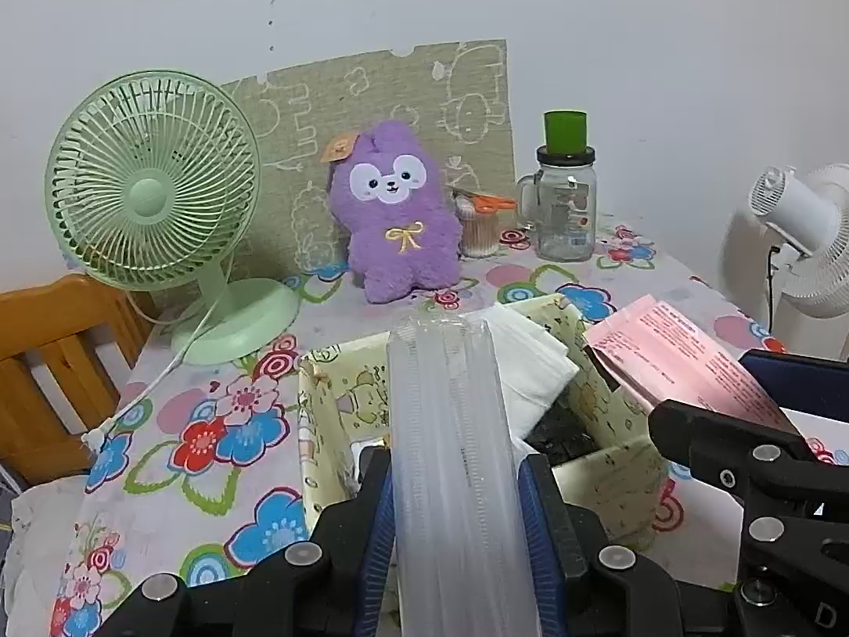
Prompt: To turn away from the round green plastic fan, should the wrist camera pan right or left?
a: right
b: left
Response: a

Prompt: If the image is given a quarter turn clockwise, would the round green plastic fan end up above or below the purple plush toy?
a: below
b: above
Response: b

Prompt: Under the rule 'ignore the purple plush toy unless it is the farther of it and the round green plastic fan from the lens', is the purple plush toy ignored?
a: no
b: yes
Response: a

